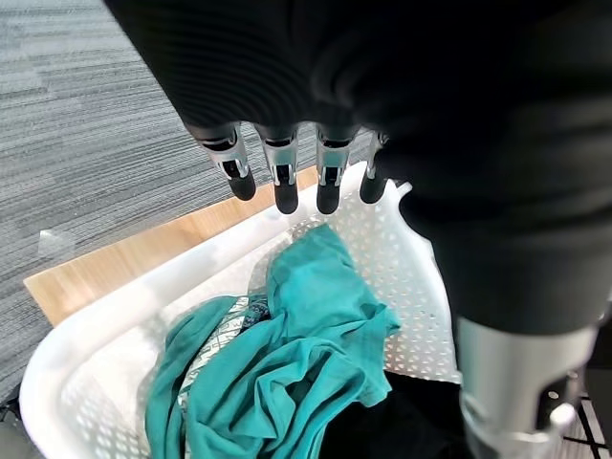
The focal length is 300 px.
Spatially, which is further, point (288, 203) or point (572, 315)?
point (288, 203)

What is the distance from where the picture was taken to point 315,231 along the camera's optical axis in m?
0.33

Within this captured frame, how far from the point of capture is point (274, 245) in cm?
33.1

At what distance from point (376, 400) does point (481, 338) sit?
0.25 metres

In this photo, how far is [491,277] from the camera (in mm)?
64

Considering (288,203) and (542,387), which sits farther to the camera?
(288,203)

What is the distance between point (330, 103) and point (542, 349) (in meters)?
0.07

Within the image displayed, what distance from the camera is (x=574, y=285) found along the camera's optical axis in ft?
0.19

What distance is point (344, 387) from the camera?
25.6 cm

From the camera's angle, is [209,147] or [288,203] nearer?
[209,147]

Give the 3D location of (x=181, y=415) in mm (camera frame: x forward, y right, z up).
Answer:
(236, -103, -132)

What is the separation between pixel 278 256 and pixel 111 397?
187 mm

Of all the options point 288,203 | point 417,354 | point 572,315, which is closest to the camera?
point 572,315

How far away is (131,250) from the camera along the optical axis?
251 millimetres

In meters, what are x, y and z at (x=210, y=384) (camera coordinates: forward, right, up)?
(0.232, -0.079, -0.107)

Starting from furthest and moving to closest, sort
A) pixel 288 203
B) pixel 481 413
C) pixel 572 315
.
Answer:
pixel 288 203
pixel 481 413
pixel 572 315

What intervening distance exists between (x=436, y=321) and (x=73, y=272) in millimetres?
329

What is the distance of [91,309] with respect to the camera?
0.19 metres

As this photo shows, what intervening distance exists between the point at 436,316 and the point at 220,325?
21.7 centimetres

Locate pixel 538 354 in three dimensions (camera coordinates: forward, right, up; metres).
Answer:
(0.069, 0.052, -0.025)

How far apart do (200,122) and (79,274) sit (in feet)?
0.69

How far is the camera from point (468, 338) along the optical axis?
0.08 metres

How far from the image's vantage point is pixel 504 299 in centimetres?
6.5
